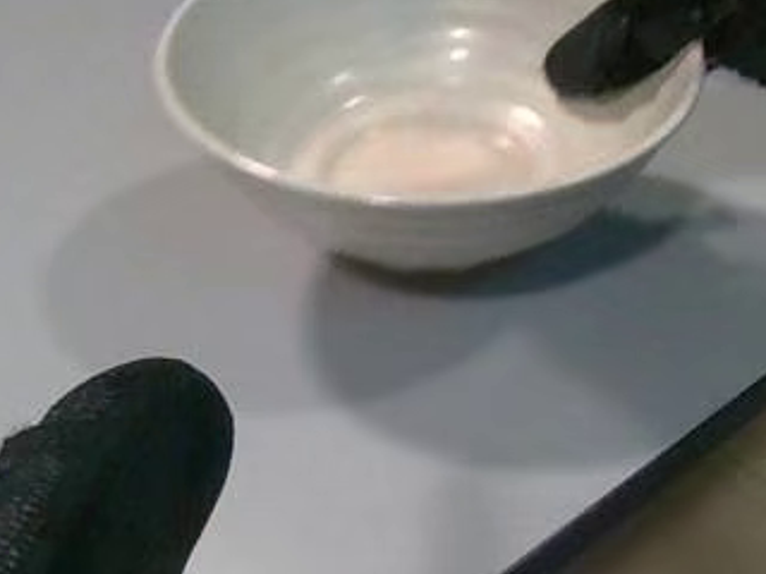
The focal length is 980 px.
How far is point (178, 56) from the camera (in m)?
0.30
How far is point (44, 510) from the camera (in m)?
0.07
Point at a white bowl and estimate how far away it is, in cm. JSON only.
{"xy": [353, 68], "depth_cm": 35.7}
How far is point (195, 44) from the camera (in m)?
0.31
